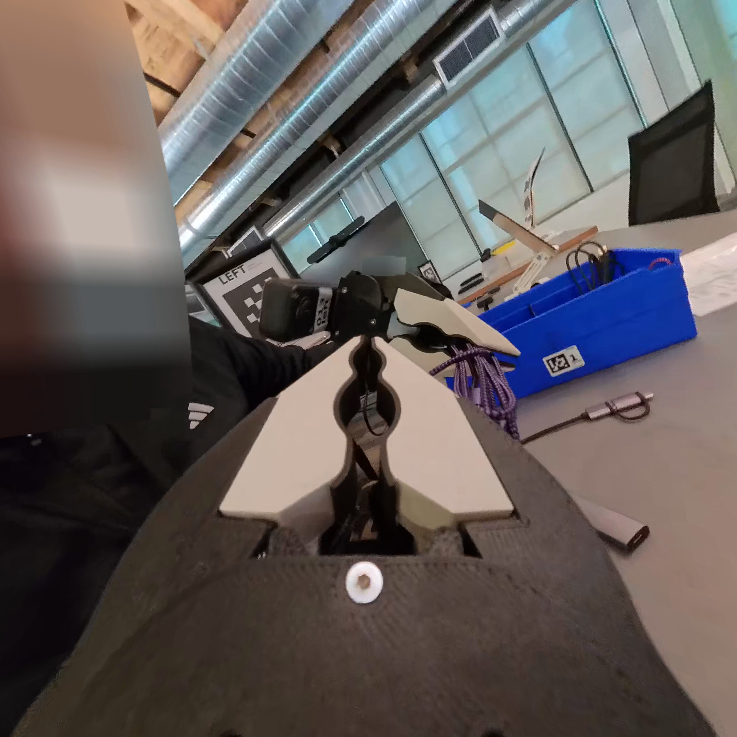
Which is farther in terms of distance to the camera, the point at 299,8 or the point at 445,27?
the point at 445,27

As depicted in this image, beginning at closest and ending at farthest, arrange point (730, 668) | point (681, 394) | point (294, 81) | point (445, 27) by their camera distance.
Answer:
point (730, 668)
point (681, 394)
point (294, 81)
point (445, 27)

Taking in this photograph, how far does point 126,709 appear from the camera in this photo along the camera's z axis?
0.123 feet

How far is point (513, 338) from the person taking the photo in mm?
405

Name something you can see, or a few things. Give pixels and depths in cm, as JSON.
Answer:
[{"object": "blue bin", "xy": [622, 323], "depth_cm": 36.4}, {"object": "big grey table", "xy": [658, 458], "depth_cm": 24.2}]

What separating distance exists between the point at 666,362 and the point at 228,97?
317.2 centimetres

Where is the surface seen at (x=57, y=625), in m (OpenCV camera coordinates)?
(-0.194, 0.161, 0.193)

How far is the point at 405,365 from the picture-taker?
110mm

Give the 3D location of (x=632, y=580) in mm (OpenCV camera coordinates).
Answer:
(155, 124, 181)

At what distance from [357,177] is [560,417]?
5136 millimetres

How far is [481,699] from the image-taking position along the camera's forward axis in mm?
39

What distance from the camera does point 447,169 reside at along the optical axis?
4476 mm

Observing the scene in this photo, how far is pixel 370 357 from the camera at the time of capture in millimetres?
126

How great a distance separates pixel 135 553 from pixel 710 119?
1696 mm

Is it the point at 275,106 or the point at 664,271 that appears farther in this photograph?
the point at 275,106

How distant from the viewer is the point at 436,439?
0.08 meters

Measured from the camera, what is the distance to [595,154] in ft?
13.06

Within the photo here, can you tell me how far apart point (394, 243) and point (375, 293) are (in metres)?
3.65
